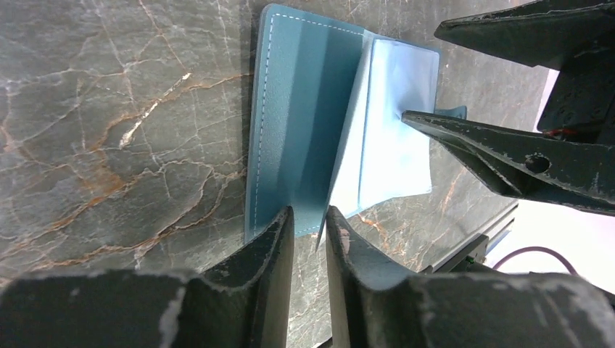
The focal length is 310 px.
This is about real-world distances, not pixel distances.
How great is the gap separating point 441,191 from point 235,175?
228 millimetres

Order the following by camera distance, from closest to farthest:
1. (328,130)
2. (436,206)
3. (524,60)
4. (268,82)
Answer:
(268,82), (328,130), (524,60), (436,206)

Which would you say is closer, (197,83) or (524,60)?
(197,83)

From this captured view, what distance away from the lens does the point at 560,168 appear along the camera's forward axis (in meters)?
0.128

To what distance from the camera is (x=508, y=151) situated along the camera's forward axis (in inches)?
5.68

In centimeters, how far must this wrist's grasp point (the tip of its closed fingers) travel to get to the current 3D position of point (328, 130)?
4.4

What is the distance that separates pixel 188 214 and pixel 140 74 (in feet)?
0.172

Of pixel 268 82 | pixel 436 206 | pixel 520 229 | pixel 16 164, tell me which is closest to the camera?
pixel 16 164

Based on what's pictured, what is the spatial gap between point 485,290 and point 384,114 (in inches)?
6.40

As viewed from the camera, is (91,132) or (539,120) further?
(539,120)

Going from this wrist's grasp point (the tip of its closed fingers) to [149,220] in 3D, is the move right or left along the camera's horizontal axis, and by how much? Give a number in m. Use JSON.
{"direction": "left", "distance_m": 0.055}

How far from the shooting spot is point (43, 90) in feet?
0.268

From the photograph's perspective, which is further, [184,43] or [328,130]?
[328,130]

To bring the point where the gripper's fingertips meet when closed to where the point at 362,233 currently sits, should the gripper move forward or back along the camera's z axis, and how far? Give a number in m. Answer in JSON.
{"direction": "forward", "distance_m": 0.065}

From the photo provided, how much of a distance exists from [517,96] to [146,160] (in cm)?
45.2

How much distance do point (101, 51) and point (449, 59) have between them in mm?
233

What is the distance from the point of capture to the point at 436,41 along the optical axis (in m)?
0.221

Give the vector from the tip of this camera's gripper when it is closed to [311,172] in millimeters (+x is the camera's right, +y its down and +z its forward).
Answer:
(1, -20, 12)

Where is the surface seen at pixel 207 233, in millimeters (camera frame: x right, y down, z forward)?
(-43, 24, 127)

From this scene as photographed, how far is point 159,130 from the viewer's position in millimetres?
104

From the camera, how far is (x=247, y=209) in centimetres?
13.8

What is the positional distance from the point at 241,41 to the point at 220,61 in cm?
1.2

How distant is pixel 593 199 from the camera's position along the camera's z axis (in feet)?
0.418

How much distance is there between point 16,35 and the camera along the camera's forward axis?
0.249 ft

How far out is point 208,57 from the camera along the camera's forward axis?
4.34 inches

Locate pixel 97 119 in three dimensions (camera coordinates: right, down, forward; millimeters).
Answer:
(-63, -16, 91)

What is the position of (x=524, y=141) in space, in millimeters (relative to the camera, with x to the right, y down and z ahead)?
(96, -15, 140)
